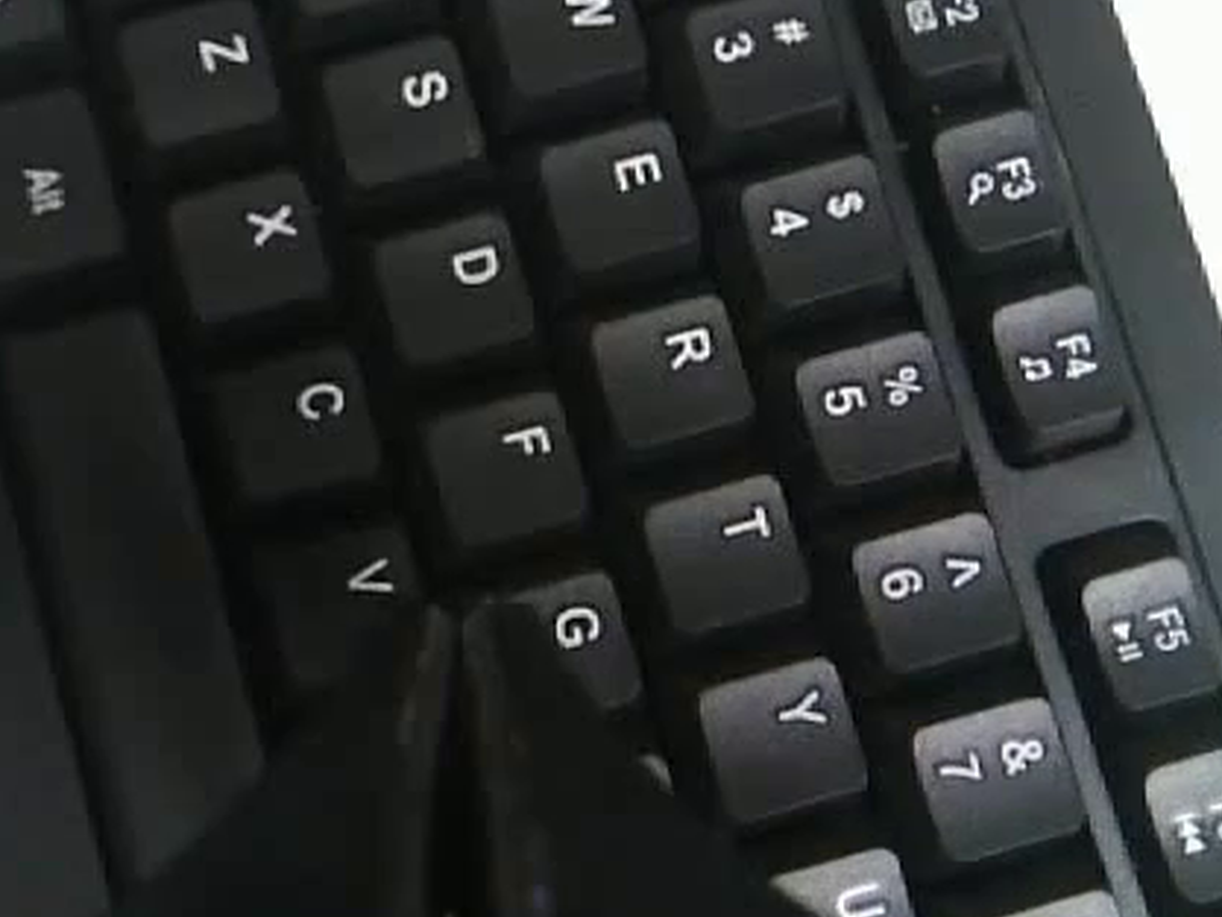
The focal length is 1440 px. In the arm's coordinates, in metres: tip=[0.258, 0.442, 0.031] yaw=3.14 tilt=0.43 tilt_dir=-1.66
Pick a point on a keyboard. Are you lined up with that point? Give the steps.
Keyboard: at (358, 177)
Going straight down, the gripper lands at: (440, 736)
Offset right in the picture ≈ -0.010 m
Offset up in the picture ≈ 0.056 m
Picture right, in the arm's axes = (cos(yaw), sin(yaw)) = (cos(3.14), sin(3.14)) = (-1.000, 0.002)
Picture up, in the arm's axes = (-sin(yaw), cos(yaw)) = (-0.002, -1.000)
Move = offset right · picture right + offset up · picture up = -0.010 · (-1.000, 0.002) + 0.056 · (-0.002, -1.000) = (0.010, -0.056) m
Goal = tip + move = (0.258, 0.442) + (0.010, -0.056) = (0.268, 0.386) m
Distance to move = √(0.010² + (-0.056)²) = 0.057 m
Lined up (within 0.02 m)? 0.057 ≥ 0.02, so no
